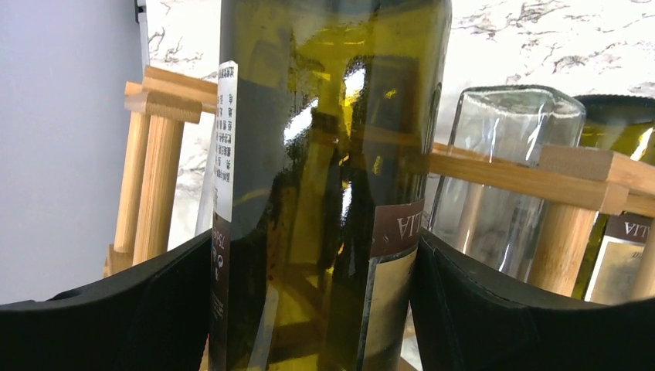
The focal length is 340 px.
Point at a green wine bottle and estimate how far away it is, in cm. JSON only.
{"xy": [330, 69], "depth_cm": 7.9}
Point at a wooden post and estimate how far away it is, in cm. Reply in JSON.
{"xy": [171, 110], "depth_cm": 12.7}
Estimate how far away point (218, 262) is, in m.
0.093
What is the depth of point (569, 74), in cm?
29.9
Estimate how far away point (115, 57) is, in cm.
38.0
